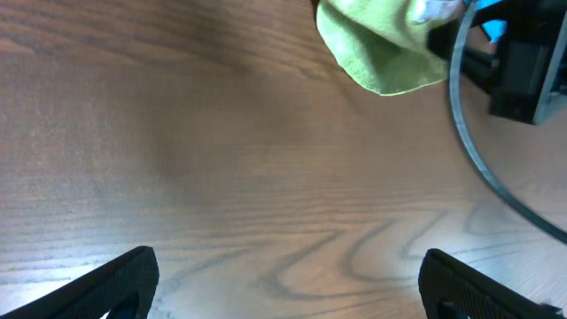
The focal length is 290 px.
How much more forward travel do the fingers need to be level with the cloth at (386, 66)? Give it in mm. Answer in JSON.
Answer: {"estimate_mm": 286}
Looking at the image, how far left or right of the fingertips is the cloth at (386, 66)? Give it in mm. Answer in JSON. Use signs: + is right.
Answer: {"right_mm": 121}
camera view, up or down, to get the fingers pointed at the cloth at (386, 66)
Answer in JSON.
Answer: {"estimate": "up"}
